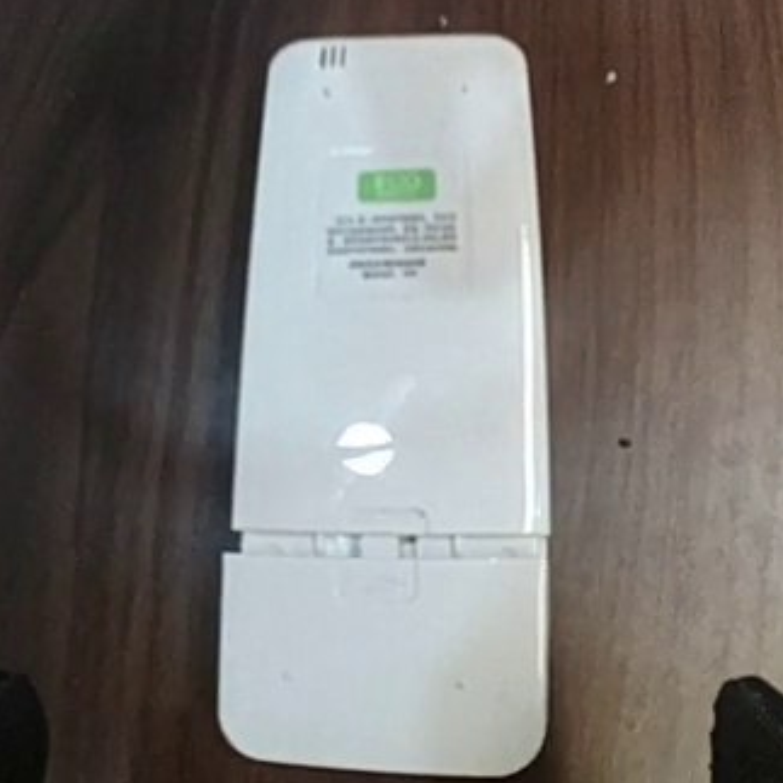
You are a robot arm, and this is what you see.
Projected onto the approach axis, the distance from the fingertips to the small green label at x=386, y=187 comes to 3.4 inches.
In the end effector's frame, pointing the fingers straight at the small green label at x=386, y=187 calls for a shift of 0.1 inches right and 1.8 inches up.
